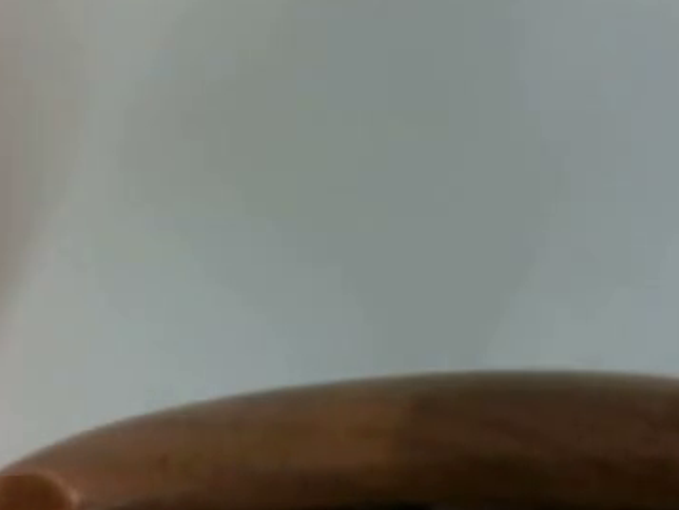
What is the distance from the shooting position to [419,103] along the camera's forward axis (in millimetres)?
361

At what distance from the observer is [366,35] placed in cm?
36.1

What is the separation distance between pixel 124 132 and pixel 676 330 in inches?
7.11

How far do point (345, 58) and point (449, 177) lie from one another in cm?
4.8

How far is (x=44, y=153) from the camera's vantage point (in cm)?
35.6

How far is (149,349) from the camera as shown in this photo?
14.00 inches

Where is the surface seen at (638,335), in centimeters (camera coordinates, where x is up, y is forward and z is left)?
(-2.5, 36.1, -9.3)

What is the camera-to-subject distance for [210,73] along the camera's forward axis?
1.177ft

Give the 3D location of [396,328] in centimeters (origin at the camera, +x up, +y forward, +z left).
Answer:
(-2.3, 35.8, -1.8)

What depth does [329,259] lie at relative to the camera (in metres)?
0.358

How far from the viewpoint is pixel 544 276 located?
14.20 inches

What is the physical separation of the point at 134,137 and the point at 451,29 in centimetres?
10.2

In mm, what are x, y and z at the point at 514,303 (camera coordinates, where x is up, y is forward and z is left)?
(-15, 360, -54)

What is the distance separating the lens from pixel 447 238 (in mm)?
360

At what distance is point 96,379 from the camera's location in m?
0.355

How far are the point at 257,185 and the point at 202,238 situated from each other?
0.024 metres

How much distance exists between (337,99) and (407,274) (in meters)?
0.058
